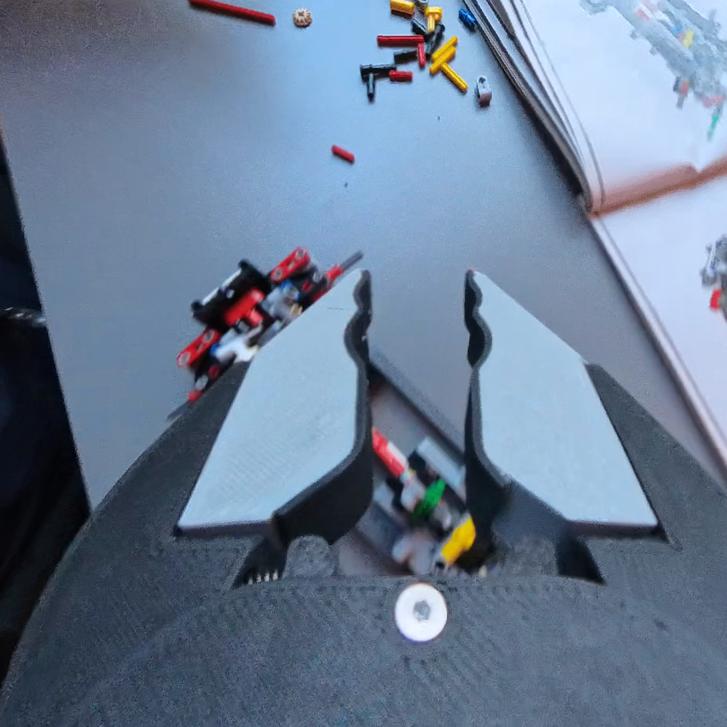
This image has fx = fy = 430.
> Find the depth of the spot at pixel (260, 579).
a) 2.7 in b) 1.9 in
a
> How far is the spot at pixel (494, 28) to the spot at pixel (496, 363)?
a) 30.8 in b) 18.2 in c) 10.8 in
c
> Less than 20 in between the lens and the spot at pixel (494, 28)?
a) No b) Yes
b
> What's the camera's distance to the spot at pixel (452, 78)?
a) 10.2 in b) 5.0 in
a
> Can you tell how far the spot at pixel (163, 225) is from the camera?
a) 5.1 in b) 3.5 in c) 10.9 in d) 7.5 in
c
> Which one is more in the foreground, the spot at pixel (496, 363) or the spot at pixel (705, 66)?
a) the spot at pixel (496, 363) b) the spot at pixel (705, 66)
a
